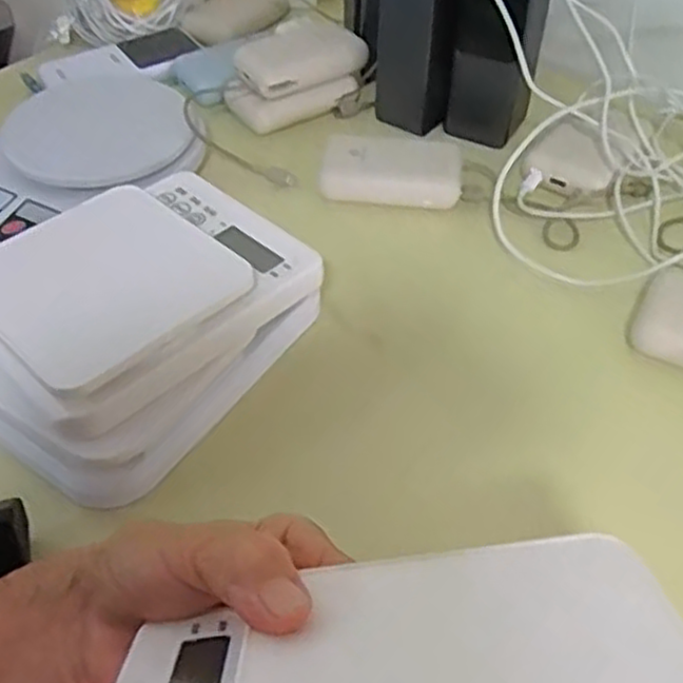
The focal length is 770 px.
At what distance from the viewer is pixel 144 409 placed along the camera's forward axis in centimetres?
39.1

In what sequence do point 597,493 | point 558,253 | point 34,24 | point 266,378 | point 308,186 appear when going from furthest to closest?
point 34,24 > point 308,186 > point 558,253 > point 266,378 > point 597,493

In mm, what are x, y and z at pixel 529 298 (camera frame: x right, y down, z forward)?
(119, -27, 495)

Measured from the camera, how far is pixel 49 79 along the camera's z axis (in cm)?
66.2

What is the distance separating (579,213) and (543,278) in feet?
0.245

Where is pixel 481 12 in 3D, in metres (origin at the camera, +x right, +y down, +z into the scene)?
(0.102, -0.241, 0.562)

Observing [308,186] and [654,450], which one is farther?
[308,186]

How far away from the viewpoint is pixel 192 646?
265 millimetres

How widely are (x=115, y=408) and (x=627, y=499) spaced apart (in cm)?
26.2

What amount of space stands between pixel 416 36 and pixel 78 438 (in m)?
0.387

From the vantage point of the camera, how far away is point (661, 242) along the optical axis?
1.761ft

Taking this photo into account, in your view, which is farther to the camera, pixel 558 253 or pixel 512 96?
pixel 512 96

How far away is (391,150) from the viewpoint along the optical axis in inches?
22.53

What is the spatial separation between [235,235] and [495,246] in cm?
17.8

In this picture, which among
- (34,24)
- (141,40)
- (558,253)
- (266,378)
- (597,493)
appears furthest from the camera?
(34,24)

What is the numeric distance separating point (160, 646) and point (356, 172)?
14.77 inches

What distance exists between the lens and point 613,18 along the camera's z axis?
571mm

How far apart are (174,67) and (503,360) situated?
418 mm

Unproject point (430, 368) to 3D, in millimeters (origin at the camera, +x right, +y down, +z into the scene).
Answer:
(52, 16, 459)

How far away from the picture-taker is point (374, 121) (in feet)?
2.176

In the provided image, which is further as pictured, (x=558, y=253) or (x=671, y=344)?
(x=558, y=253)

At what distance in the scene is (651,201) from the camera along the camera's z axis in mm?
552

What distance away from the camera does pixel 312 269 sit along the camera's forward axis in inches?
17.54
